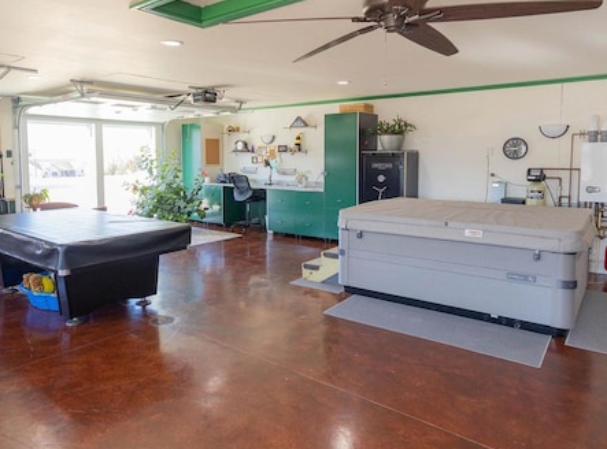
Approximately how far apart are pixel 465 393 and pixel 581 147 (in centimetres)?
412

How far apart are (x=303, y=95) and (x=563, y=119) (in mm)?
3687

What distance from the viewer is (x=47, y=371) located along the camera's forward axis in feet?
10.2

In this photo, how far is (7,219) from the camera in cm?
467

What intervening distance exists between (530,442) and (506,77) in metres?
4.58

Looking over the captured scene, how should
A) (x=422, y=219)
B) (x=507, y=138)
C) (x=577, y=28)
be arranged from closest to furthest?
(x=577, y=28) < (x=422, y=219) < (x=507, y=138)

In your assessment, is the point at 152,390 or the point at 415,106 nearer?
the point at 152,390

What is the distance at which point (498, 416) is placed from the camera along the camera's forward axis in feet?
8.98

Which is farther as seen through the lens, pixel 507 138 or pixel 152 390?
pixel 507 138

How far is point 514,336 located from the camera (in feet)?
12.7

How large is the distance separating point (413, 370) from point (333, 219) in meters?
4.40

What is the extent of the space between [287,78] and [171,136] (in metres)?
4.77

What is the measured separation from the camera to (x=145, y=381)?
3.03m

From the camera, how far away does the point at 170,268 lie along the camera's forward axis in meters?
5.85

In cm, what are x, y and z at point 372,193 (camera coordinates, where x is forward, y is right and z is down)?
(721, 109, -52)

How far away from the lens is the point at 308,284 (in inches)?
207

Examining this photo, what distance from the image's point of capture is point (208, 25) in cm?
304

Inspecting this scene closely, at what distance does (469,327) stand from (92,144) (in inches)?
298

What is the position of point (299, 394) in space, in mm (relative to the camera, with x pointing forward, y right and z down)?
(2911, -34, 1066)

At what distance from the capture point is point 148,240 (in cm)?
388

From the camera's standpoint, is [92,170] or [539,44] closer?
[539,44]

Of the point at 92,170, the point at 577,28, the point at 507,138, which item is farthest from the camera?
the point at 92,170

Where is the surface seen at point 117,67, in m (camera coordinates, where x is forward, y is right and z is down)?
(4.73, -2.09, -1.76)
